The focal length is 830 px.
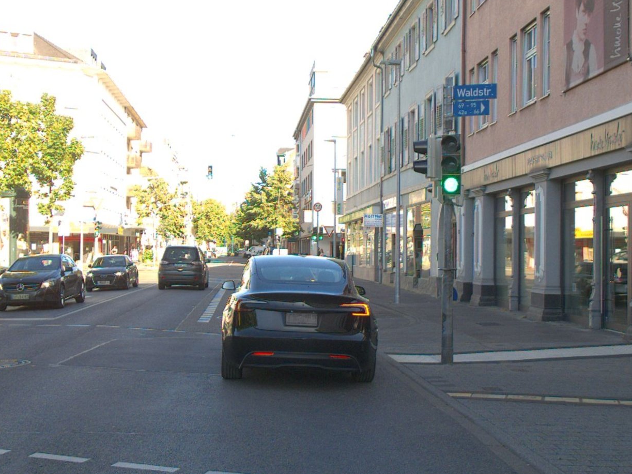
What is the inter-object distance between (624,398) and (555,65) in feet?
36.3

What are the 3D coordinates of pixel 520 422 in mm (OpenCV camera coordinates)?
(1870, 1616, 7736)

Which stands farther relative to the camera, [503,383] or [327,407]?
[503,383]

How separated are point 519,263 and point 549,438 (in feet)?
49.3

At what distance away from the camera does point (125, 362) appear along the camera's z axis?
11.3 meters

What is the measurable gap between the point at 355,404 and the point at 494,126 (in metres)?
15.8

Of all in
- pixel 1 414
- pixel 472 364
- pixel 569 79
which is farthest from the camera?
pixel 569 79

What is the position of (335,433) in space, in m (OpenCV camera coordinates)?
(0.16, 1.59, 7.08)

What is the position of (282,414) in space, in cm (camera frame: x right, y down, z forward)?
(-32, 160, 790)

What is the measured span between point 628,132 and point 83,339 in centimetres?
1012

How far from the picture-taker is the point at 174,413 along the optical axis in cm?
790

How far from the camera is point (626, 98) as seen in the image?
15.2 metres

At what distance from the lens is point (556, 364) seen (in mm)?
11756

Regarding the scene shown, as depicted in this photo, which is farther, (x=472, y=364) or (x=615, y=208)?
(x=615, y=208)

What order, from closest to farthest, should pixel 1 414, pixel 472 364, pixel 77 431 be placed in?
pixel 77 431
pixel 1 414
pixel 472 364

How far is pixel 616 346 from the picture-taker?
537 inches

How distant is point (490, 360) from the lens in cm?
1235

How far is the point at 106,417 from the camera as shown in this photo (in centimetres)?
761

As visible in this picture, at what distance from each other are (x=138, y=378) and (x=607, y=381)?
5.61 metres

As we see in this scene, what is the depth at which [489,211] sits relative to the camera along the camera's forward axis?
78.3 ft

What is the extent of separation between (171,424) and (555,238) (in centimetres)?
1339

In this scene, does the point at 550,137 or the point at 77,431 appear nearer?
the point at 77,431

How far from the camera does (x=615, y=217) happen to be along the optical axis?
1915cm
